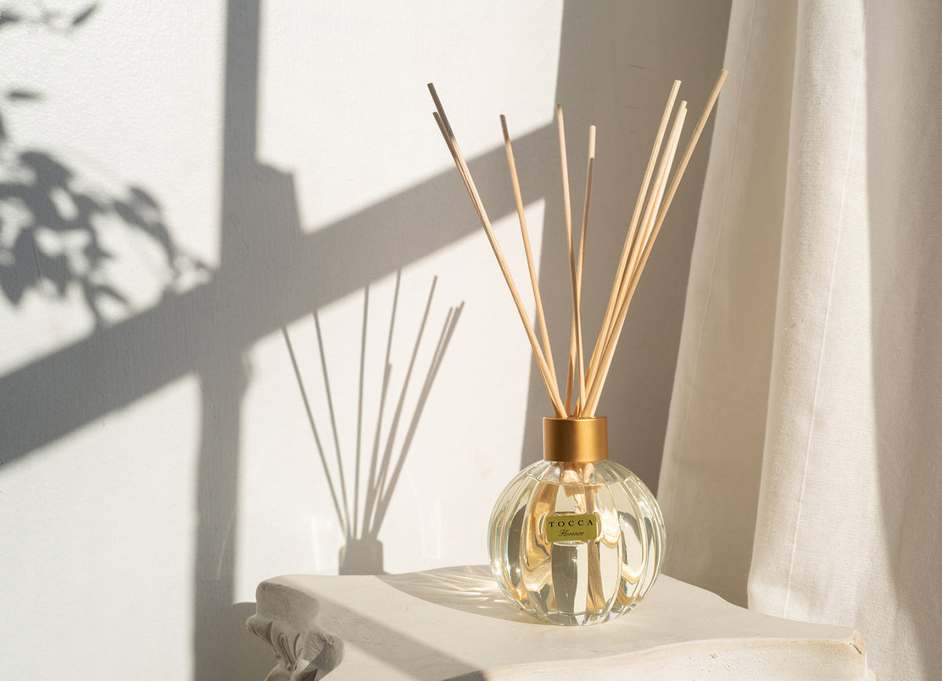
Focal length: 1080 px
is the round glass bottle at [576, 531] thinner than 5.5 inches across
Yes
